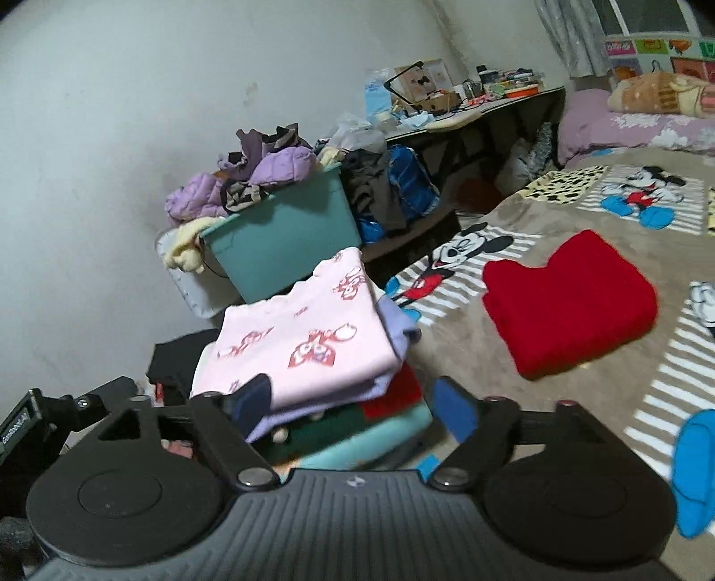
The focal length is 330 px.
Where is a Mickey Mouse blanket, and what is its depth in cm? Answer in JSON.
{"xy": [491, 340], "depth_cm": 38.5}
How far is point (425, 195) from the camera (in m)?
1.157
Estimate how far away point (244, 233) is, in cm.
92.4
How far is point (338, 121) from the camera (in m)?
1.162
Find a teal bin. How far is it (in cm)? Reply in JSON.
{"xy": [286, 246], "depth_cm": 99.5}
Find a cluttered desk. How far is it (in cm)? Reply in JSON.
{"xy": [473, 112], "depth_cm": 94.2}
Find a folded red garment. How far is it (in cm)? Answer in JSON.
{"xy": [567, 304], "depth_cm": 30.6}
